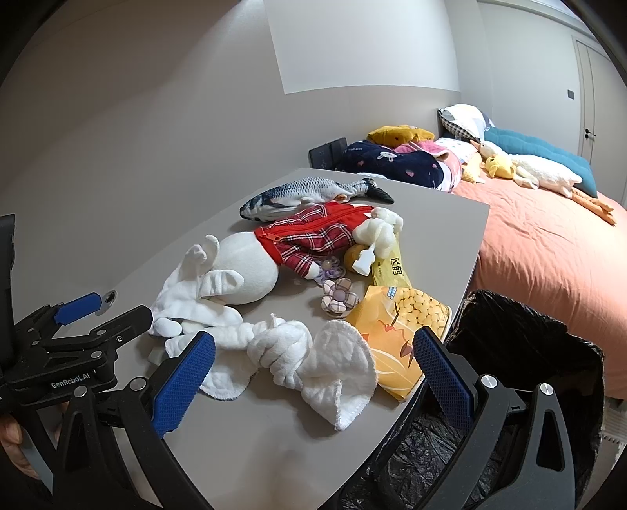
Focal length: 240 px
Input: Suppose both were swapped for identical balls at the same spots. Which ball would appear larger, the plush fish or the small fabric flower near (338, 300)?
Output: the small fabric flower
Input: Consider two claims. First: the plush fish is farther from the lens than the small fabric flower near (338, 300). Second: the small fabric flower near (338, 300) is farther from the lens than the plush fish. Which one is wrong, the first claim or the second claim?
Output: the second claim
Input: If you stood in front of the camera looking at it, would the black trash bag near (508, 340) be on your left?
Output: yes
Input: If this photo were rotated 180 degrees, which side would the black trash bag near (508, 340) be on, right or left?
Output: left
